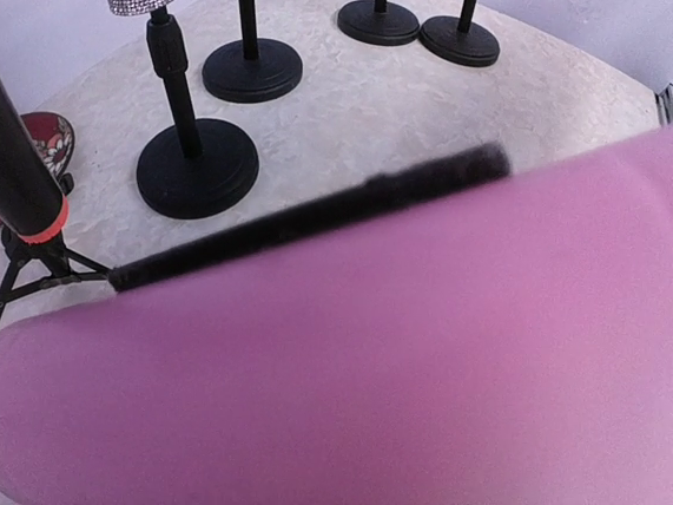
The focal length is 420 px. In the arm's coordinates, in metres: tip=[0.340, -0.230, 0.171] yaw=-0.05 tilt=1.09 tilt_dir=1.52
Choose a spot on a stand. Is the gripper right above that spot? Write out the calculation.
Stand: pixel (252, 69)
Going straight down, the gripper lands at: (303, 463)
Gap right in the image ≈ -0.045 m
Gap up in the image ≈ 0.369 m
Image right, in the arm's axes = (cos(yaw), sin(yaw)) = (cos(-0.05), sin(-0.05)) = (0.999, -0.050)
Image up, in the arm's axes = (-sin(yaw), cos(yaw)) = (0.050, 0.999)
Move = gap right · image right + gap up · image up = -0.045 · (0.999, -0.050) + 0.369 · (0.050, 0.999) = (-0.027, 0.371) m
Target = tip + move = (0.340, -0.230) + (-0.027, 0.371) = (0.313, 0.141) m
Distance to move = √((-0.027)² + 0.371²) = 0.372 m
Lined up (within 0.02 m)? 0.372 ≥ 0.02, so no
